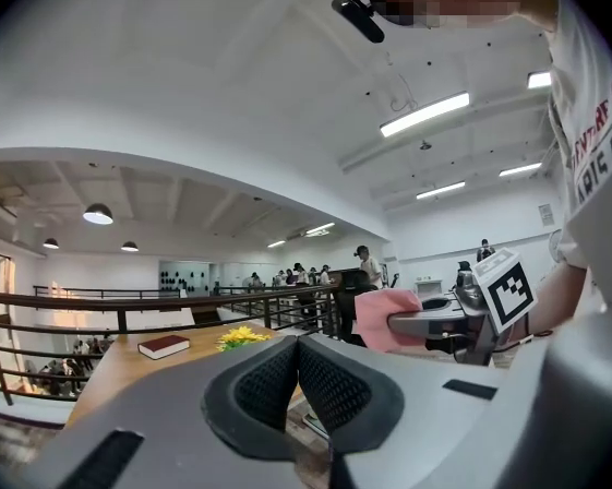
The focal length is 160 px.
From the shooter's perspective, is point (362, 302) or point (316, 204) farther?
point (316, 204)

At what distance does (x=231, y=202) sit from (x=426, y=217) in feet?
18.979

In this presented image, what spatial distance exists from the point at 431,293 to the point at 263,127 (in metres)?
5.601

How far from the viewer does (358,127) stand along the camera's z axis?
2.639 m

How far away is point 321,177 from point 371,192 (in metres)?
2.330

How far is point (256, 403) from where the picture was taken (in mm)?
57

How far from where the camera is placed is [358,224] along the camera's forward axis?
3424mm

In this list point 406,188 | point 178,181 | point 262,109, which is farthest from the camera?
point 406,188

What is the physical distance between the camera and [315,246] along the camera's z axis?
21.007 ft

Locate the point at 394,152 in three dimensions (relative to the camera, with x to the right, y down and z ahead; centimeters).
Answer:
(186.2, -195.6, 305.8)

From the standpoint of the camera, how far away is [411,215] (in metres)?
4.721

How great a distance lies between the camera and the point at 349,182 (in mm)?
3627

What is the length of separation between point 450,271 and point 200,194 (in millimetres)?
7292

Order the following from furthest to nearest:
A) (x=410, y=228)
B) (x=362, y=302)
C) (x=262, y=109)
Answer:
(x=410, y=228)
(x=262, y=109)
(x=362, y=302)

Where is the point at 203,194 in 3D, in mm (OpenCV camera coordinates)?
(-2750, -1389, 3941)

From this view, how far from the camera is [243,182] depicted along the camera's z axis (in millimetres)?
1616

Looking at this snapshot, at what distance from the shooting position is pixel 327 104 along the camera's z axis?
2.224 meters

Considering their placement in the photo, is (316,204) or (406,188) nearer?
(316,204)

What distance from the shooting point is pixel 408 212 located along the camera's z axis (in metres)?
4.787

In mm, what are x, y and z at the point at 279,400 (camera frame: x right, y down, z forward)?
(-14, 91, 72)

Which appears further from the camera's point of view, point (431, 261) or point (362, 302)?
point (431, 261)

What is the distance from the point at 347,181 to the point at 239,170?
2611 millimetres

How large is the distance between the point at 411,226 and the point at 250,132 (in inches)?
195.09
